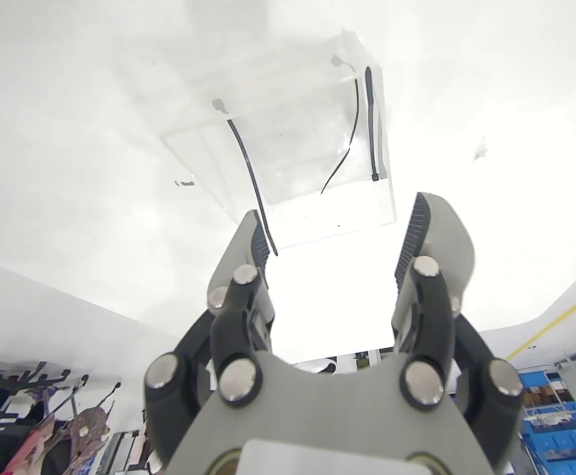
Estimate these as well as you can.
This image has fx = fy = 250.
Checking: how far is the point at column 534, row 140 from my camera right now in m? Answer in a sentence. Relative to the camera, the point at column 534, row 140 sits at a depth of 0.130 meters.
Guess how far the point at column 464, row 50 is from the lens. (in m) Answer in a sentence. The point at column 464, row 50 sits 0.098 meters from the camera.
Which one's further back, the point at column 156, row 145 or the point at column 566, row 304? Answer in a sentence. Of the point at column 156, row 145 and the point at column 566, row 304, the more remote from the camera is the point at column 566, row 304.
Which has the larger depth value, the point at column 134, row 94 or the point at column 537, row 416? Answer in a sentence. Between the point at column 537, row 416 and the point at column 134, row 94, the one that lies farther from the camera is the point at column 537, row 416.
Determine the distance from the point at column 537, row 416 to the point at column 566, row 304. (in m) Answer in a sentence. The point at column 566, row 304 lies at a distance from the point at column 537, row 416 of about 2.761 meters.
